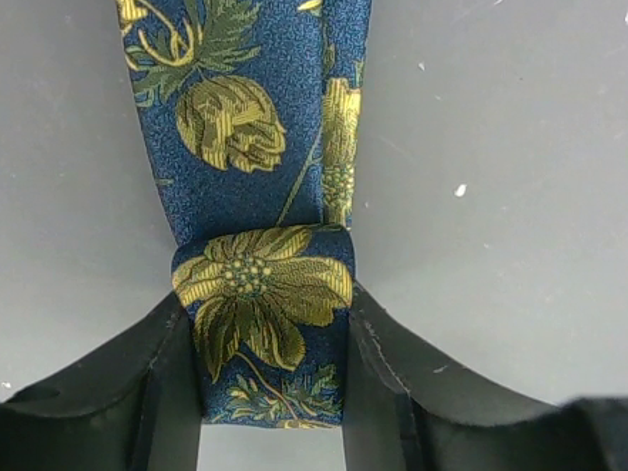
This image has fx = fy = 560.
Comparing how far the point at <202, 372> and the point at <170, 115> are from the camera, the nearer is the point at <170, 115>.
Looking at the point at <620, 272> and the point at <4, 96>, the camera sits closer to the point at <4, 96>.
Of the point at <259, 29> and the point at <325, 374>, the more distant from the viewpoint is the point at <325, 374>.
